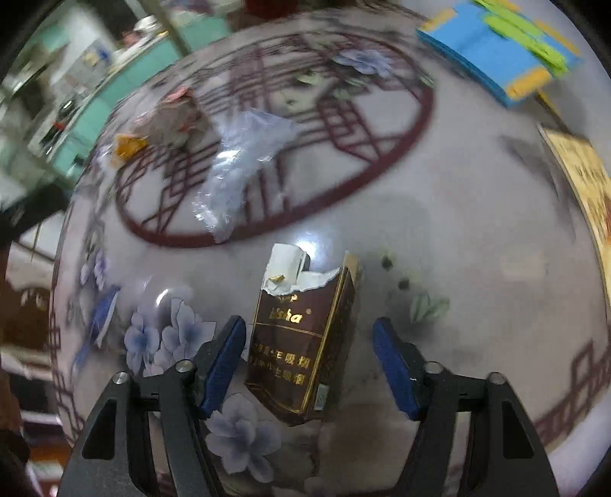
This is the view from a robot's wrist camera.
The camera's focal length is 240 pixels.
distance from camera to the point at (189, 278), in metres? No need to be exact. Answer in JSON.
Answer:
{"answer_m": 0.17}
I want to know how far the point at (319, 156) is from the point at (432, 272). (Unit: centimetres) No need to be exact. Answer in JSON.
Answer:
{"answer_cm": 12}
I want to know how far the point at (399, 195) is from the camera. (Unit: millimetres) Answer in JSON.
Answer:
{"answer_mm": 152}
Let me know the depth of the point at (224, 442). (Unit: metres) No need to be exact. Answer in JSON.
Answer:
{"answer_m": 0.12}
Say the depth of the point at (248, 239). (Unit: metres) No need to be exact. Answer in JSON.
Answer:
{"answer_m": 0.17}
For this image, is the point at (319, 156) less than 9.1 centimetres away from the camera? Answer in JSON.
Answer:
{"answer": false}
